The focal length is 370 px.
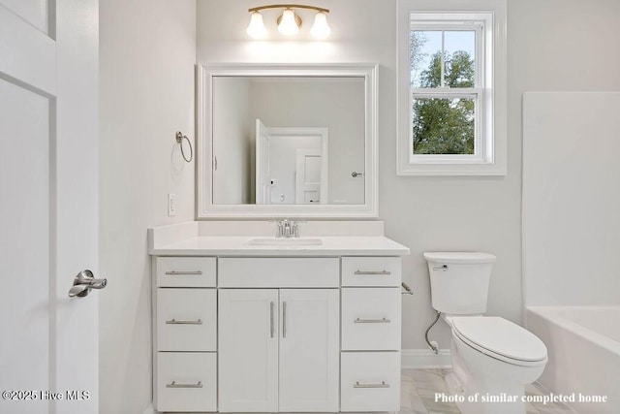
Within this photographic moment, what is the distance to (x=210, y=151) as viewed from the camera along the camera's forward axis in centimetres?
231

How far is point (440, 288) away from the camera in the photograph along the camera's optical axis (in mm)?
2148

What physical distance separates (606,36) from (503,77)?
725 millimetres

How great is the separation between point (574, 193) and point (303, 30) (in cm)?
198

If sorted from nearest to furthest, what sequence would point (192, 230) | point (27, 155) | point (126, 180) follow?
1. point (27, 155)
2. point (126, 180)
3. point (192, 230)

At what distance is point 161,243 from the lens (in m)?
1.77

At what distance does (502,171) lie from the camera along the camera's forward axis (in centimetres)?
229

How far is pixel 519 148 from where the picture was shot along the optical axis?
231 cm

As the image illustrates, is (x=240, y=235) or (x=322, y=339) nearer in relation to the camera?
(x=322, y=339)

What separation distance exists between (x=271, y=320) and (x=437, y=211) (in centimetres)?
127

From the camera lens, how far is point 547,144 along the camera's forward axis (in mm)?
2287

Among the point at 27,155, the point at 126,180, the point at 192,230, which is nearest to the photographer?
the point at 27,155

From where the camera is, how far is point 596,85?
2.31 metres

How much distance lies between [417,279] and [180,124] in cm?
170

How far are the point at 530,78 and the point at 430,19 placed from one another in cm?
73

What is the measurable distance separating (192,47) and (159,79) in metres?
0.59

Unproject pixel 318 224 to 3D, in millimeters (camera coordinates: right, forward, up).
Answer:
(52, 2312, -110)

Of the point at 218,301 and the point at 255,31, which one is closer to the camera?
the point at 218,301

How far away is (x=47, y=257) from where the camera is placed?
0.73 metres

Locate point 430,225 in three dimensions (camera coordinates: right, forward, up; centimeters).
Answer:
(77, 232, -12)

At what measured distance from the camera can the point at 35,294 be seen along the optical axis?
69 cm

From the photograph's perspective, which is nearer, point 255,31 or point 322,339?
point 322,339

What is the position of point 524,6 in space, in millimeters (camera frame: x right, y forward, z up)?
(1364, 2322, 1275)
